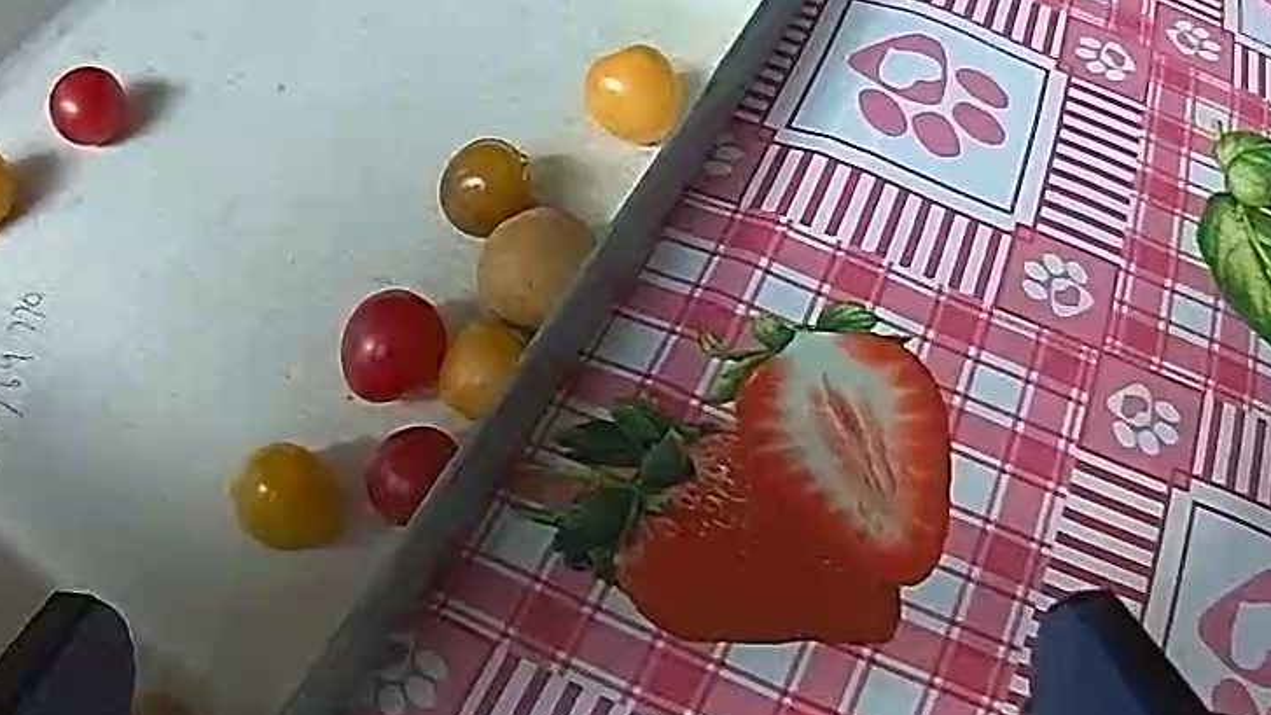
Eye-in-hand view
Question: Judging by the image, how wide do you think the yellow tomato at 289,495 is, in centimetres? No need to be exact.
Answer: Roughly 2 centimetres

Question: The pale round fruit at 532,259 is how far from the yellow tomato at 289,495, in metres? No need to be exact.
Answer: Roughly 0.07 metres

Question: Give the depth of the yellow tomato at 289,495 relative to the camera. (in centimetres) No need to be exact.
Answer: Roughly 20 centimetres

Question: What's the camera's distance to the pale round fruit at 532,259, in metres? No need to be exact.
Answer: Roughly 0.22 metres

